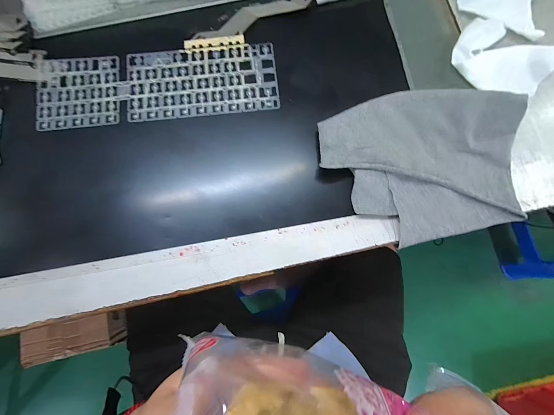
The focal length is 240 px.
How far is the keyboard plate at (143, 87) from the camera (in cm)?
25.3
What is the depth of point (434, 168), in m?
0.203
